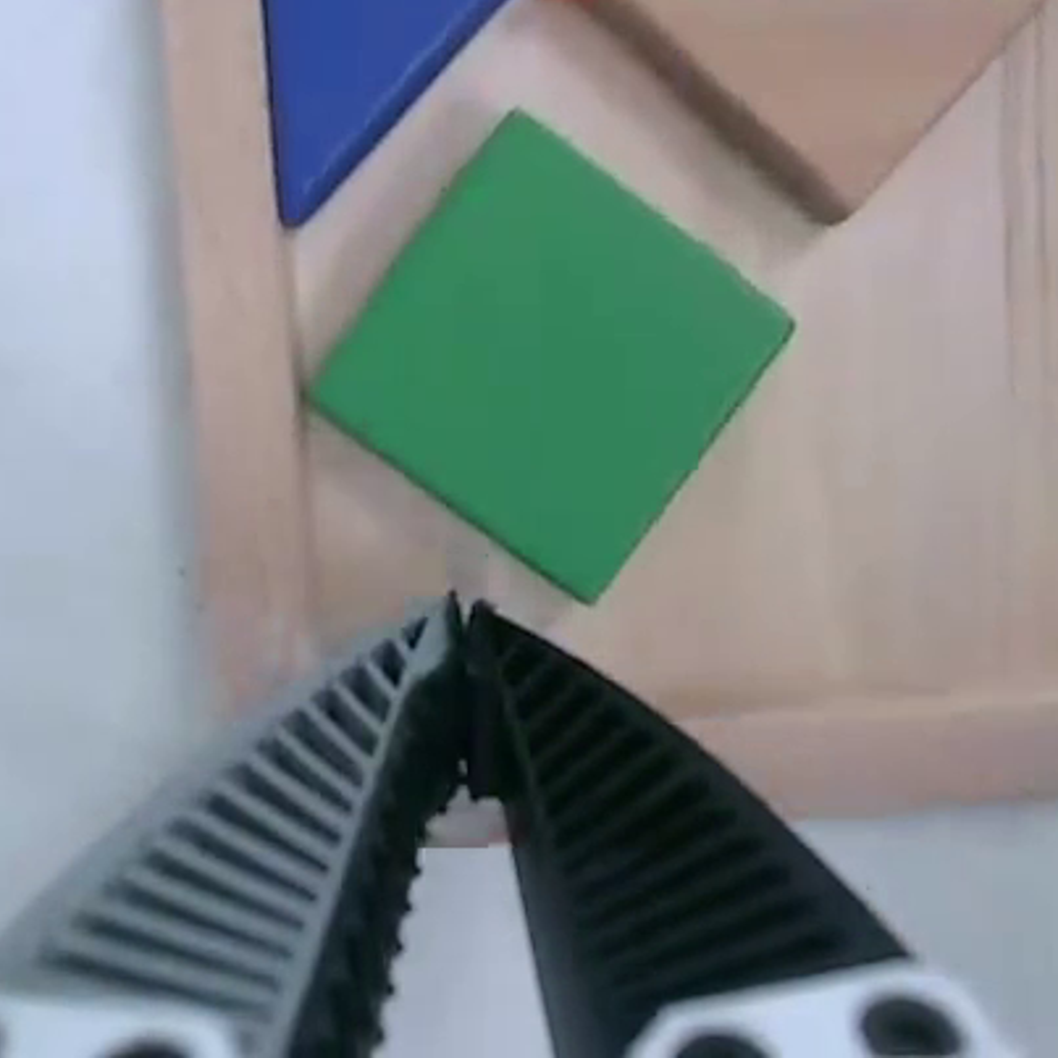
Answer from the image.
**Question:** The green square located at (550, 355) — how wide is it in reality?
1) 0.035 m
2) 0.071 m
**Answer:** 1

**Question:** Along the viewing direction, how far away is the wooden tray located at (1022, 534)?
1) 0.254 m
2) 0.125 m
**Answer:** 2

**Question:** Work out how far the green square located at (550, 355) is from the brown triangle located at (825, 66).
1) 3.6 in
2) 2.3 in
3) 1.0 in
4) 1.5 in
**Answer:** 4

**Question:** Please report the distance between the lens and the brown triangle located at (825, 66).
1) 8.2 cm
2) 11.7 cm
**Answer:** 2

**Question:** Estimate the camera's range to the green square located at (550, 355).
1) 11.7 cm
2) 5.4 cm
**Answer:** 1

